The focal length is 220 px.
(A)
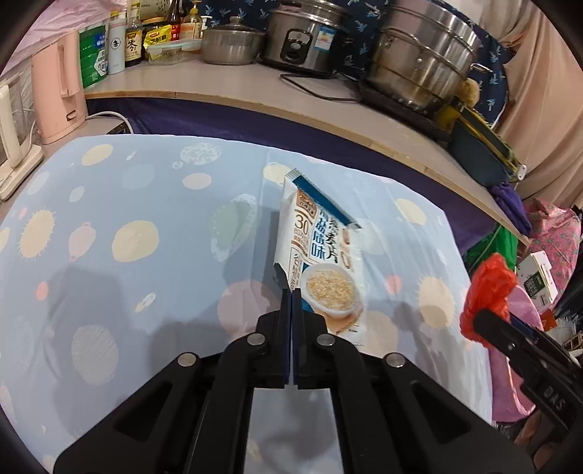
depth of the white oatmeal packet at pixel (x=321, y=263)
6.4 inches.

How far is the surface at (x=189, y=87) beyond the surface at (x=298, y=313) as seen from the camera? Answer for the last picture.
9.0 inches.

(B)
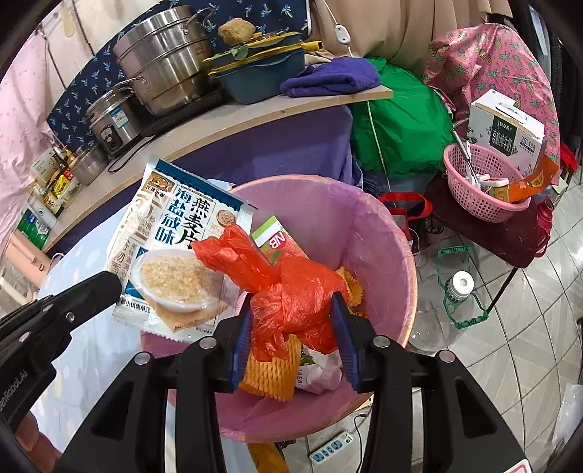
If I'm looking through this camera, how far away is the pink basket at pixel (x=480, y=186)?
16.8 inches.

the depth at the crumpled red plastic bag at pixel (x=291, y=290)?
4.2 inches.

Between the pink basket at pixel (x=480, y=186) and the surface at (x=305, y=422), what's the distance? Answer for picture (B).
25.2 inches.

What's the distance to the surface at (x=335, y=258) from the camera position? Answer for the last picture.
11.0 inches.

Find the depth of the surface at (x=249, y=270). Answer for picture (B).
4.3 inches.

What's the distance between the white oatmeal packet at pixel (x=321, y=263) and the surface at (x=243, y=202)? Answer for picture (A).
3.9 inches.

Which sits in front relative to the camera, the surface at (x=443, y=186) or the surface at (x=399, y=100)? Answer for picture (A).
The surface at (x=443, y=186).

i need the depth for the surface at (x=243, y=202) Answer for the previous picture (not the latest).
8.3 inches.

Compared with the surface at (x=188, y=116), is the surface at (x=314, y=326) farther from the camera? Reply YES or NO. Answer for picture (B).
NO.

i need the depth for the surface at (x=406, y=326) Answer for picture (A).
6.9 inches.

